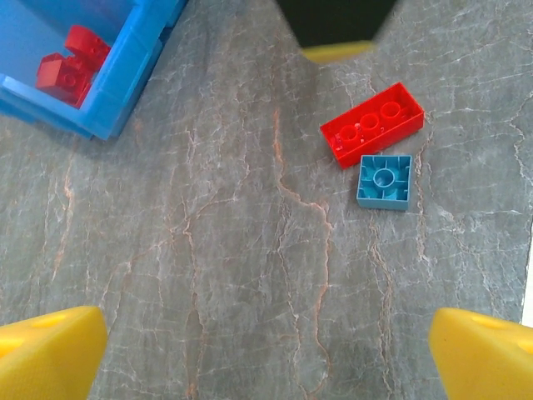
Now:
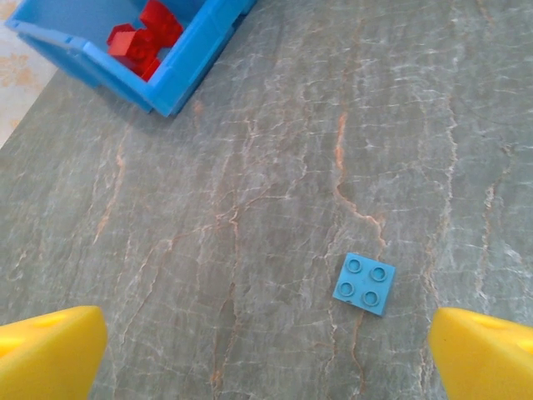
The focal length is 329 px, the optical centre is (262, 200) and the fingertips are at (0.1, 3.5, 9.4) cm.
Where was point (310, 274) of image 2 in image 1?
[266, 270]
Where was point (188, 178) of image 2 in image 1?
[138, 197]
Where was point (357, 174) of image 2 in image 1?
[297, 164]
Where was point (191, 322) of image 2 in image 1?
[159, 341]
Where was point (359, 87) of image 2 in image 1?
[287, 80]
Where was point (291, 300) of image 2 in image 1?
[252, 298]
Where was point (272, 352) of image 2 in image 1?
[242, 354]
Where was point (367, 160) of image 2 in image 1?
[304, 149]
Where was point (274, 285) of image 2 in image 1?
[234, 287]
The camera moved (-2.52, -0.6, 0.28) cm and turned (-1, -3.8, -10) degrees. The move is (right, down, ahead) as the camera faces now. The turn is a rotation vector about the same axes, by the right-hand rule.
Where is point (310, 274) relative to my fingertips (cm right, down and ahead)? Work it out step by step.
In image 1: (266, 270)
Lens distortion: small
Without the rotation = (266, 270) rotated by (1, 3.8, 10) degrees = (276, 266)
Parallax in x = 276 - 310 = -34 px
Pixels from centre = 276 - 262 = 14 px
Depth = (focal length * move right - pixels from centre * move ahead) / parallax = (329 * (-2.52) - 14 * 0.28) / (-34) = (-829.08 - 3.92) / (-34) = -833 / (-34) = 24.5 cm
Right of the camera = (x - centre x) * depth / focal length = (310 - 262) * 24.5 / 329 = 3.6 cm
Down from the camera = (y - centre y) * depth / focal length = (274 - 200) * 24.5 / 329 = 5.5 cm
From the fingertips = (right, down, depth) - fingertips = (3.6, 5.5, 24.5) - (0.1, 3.5, 9.4) = (3.5, 2.0, 15.1) cm
Between the fingers? no
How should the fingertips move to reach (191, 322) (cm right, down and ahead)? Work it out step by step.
In image 1: (159, 341)
Lens distortion: small
Without the rotation = (159, 341) rotated by (1, 3.8, 10) degrees = (161, 314)
Parallax in x = 161 - 191 = -30 px
Pixels from centre = 161 - 262 = -101 px
Depth = (focal length * move right - pixels from centre * move ahead) / parallax = (329 * (-2.52) - (-101) * 0.28) / (-30) = (-829.08 - (-28.28)) / (-30) = -800.8 / (-30) = 26.7 cm
Right of the camera = (x - centre x) * depth / focal length = (191 - 262) * 26.7 / 329 = -5.8 cm
Down from the camera = (y - centre y) * depth / focal length = (322 - 200) * 26.7 / 329 = 9.9 cm
From the fingertips = (right, down, depth) - fingertips = (-5.8, 9.9, 26.7) - (0.1, 3.5, 9.4) = (-5.9, 6.4, 17.3) cm
Between the fingers? no
